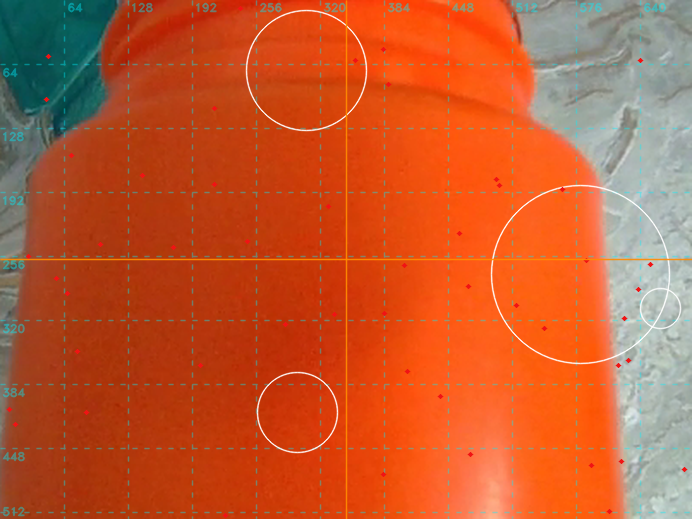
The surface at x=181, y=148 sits 0.055 m from the camera.
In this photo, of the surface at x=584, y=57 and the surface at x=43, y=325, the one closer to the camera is the surface at x=43, y=325.
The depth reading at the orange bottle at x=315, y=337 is 0.051 m.
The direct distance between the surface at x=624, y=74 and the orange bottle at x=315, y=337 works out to 0.190 m.
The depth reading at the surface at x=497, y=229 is 0.058 m.
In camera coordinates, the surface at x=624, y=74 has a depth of 0.210 m.
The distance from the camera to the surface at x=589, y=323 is 0.063 m.
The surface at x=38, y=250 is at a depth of 0.061 m.
